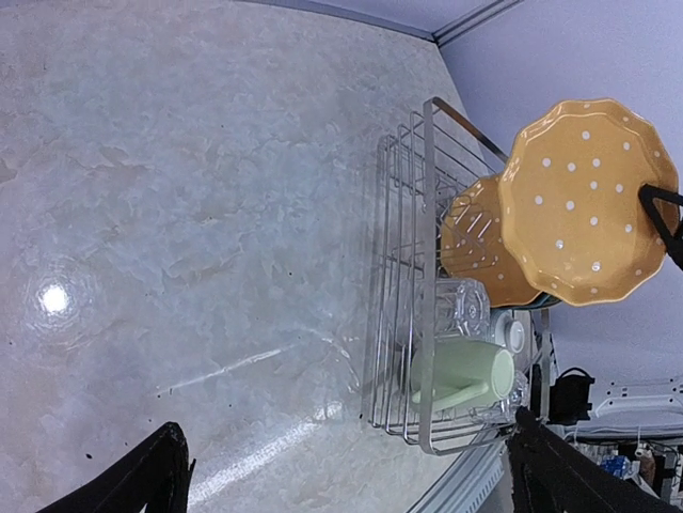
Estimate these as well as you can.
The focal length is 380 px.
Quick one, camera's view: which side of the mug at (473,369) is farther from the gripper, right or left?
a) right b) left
a)
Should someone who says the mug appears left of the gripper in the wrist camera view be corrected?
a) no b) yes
b)
